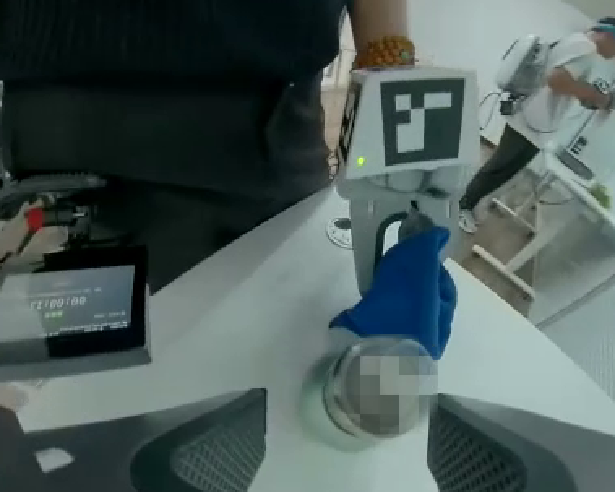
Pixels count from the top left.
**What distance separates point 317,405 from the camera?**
about 200 mm

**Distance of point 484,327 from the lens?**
about 267 mm

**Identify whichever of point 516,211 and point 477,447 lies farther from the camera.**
point 516,211

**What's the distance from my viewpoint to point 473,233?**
about 1598 mm

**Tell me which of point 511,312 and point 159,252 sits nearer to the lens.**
point 159,252

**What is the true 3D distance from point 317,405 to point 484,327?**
about 245 mm

